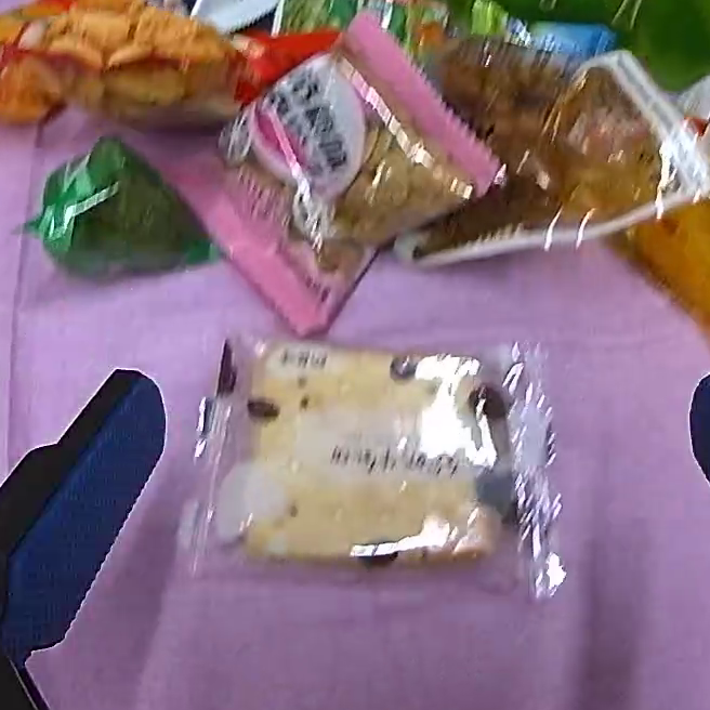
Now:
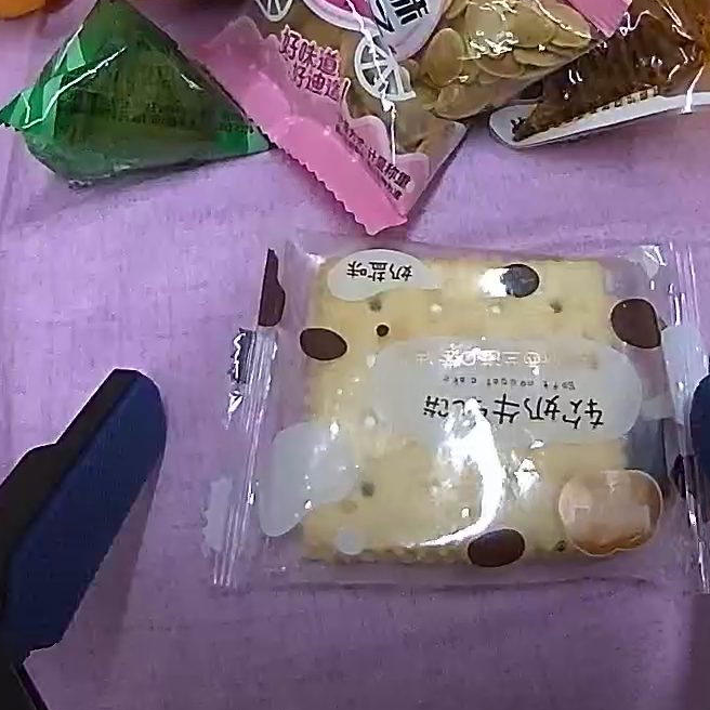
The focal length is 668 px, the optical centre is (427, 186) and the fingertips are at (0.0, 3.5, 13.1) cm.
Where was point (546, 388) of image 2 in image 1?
[418, 446]
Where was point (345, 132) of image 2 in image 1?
[284, 253]
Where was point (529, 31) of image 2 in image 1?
[426, 183]
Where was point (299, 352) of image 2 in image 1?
[246, 414]
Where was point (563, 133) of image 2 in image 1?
[448, 258]
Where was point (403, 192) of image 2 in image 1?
[324, 301]
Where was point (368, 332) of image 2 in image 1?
[295, 402]
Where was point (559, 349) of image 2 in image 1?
[430, 418]
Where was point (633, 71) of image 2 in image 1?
[505, 213]
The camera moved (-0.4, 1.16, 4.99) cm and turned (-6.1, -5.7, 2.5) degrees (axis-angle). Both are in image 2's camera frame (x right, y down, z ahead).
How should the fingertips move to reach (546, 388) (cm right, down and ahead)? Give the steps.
Same point in image 1: (418, 446)
Lens distortion: small
With the camera's turn undone = (418, 446) rotated by (6.1, 5.7, -2.5) degrees = (493, 367)
Parallax in x = 493 - 546 = -53 px
Pixels from centre = 493 - 427 = 66 px
Depth = (focal length * move right - pixels from centre * move ahead) / parallax = (668 * (-0.4) - 66 * 4.99) / (-53) = (-267.2 - 329.34) / (-53) = -596.54 / (-53) = 11.3 cm
Right of the camera ~ 2.1 cm
Down from the camera ~ 3.5 cm
Offset = (right, down, depth) - fingertips = (2.1, 3.5, 11.3) - (0.0, 3.5, 13.1) = (2.1, 0.0, -1.8) cm
Between the fingers? maybe
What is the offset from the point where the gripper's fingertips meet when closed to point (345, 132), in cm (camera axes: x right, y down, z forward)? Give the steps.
Same point in image 1: (284, 253)
Lens distortion: small
With the camera's turn undone = (284, 253) rotated by (6.1, 5.7, -2.5) degrees = (354, 186)
Parallax in y = 186 - 132 = 54 px
Pixels from centre = 186 - 186 = 0 px
Depth = (focal length * move down - pixels from centre * move ahead) / parallax = (668 * 1.16 - 0 * 4.99) / 54 = (774.88 - 0) / 54 = 774.88 / 54 = 14.3 cm
Right of the camera = (x - centre x) * depth / focal length = (345 - 427) * 14.3 / 668 = -1.8 cm
Down from the camera = (y - centre y) * depth / focal length = (132 - 186) * 14.3 / 668 = -1.2 cm
Offset = (right, down, depth) - fingertips = (-1.8, -1.2, 14.3) - (0.0, 3.5, 13.1) = (-1.8, -4.7, 1.2) cm
Between the fingers? no
